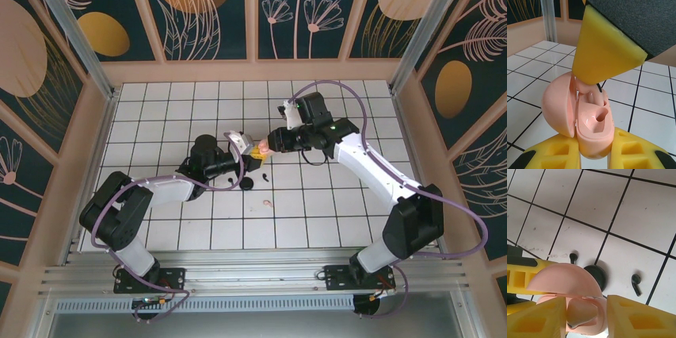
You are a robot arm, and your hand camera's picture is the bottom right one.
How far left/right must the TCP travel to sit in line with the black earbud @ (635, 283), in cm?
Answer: For the black earbud @ (635, 283): 7.7 cm to the right.
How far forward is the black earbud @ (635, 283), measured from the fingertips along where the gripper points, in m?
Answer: That'd be 0.143 m.
